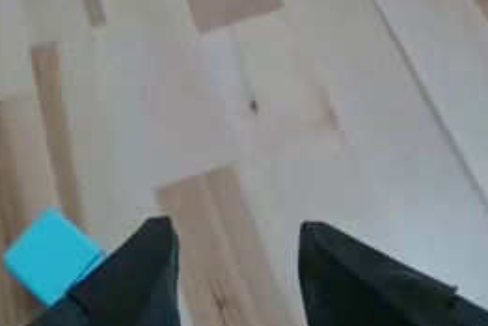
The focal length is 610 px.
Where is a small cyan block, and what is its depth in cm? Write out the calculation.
Pixel: (51, 256)
Endpoints: (23, 285), (79, 229)
Span in the image = sqrt((79 - 23)**2 + (285 - 229)**2) = 79 px
True span ~ 3.0 cm
Depth = focal length * true span / span in the image = 610 * 3.0 / 79 = 23.2 cm
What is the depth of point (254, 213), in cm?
26.5
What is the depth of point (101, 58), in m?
0.315
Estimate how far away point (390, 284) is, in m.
0.077
